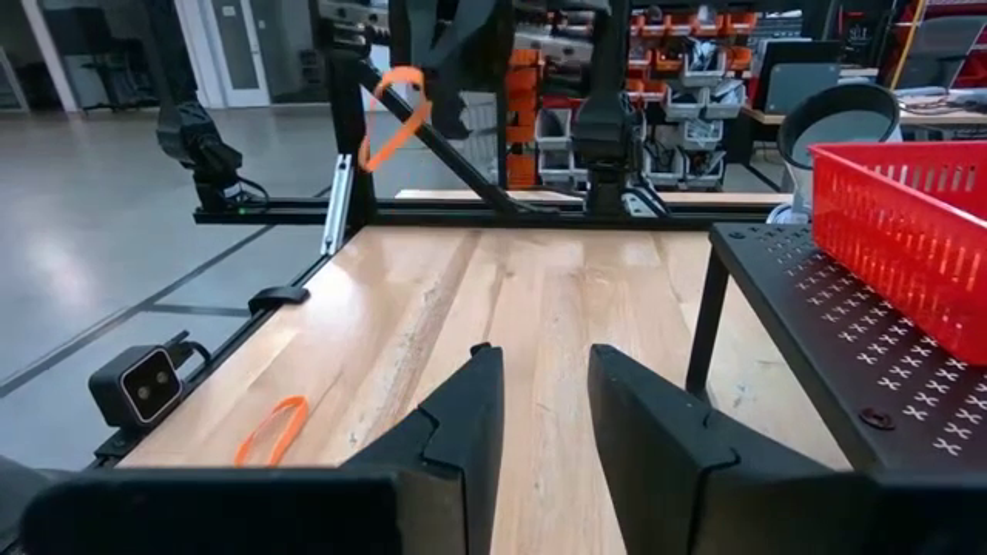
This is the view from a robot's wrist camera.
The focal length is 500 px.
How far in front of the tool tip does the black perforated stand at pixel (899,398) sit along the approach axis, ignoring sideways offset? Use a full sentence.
Ignoring sideways offset, the black perforated stand at pixel (899,398) is ahead of the fingertips along the approach axis by 55 mm.
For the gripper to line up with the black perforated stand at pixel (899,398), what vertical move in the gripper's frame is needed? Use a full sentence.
The up/down move of the end effector in its own frame that lines it up with the black perforated stand at pixel (899,398) is 46 mm down.
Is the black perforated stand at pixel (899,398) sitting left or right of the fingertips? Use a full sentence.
The black perforated stand at pixel (899,398) is positioned to the gripper's right.
